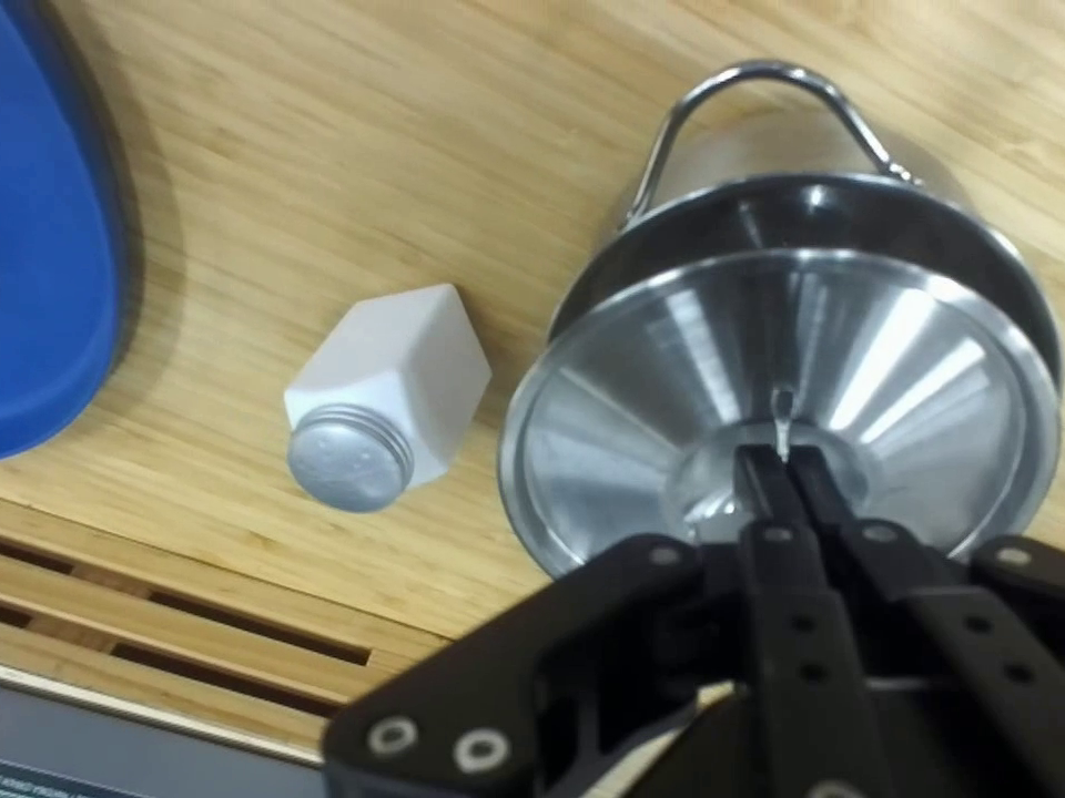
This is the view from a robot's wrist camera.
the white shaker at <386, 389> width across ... 0.05 meters
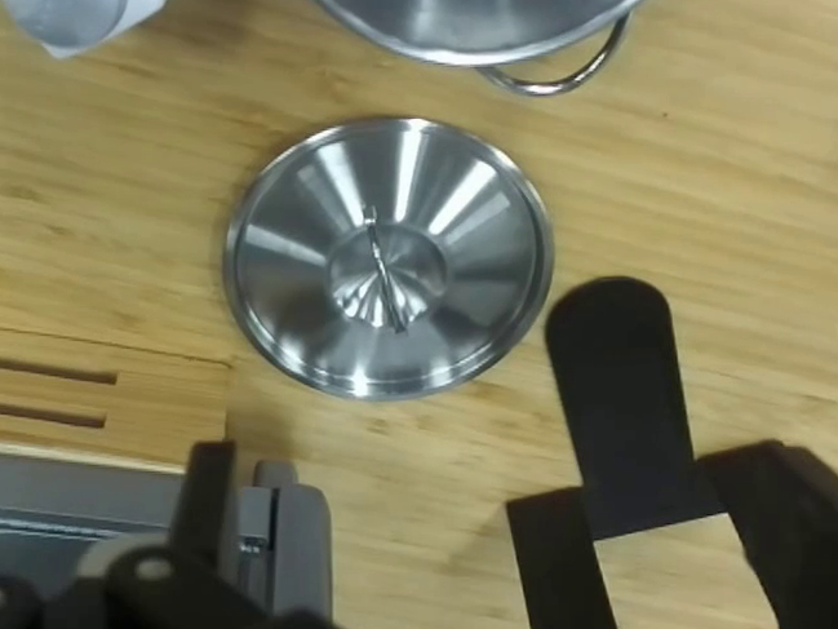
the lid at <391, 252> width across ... 0.12 meters
